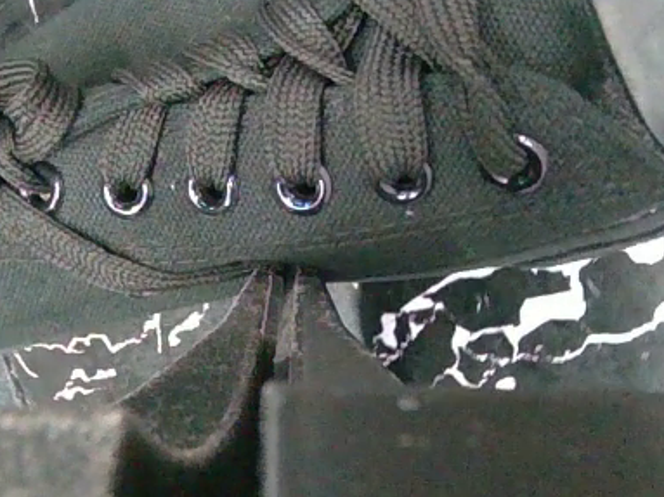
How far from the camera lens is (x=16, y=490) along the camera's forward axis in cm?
3.2

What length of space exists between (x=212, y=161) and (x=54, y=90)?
34 mm

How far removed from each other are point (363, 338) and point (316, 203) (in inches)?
2.39

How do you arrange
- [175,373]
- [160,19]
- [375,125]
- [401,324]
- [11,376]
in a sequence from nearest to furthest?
[175,373], [375,125], [160,19], [401,324], [11,376]

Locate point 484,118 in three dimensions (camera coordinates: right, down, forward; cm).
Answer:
(2.3, -1.9, 11.1)

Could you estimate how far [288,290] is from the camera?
128 millimetres

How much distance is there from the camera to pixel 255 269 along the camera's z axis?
0.137 meters

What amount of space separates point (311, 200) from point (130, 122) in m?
0.035

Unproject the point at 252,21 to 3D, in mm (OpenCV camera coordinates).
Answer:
(-13, -38, 123)

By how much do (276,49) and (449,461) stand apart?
9.8 centimetres

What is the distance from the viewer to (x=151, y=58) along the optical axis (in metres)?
0.133

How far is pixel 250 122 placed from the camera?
0.411ft

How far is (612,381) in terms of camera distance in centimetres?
15.3

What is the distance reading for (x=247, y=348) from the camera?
3.89 inches

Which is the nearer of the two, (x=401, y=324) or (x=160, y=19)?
(x=160, y=19)

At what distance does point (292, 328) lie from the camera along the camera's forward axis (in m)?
0.108

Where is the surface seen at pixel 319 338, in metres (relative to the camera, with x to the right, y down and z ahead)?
(-0.002, 0.012, 0.103)

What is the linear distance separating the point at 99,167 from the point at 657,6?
0.309 feet

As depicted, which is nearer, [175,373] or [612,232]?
[175,373]

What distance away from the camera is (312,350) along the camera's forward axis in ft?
0.320

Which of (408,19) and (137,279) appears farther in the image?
(137,279)

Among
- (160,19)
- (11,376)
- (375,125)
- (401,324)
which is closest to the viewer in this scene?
(375,125)

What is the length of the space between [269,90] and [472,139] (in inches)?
1.33
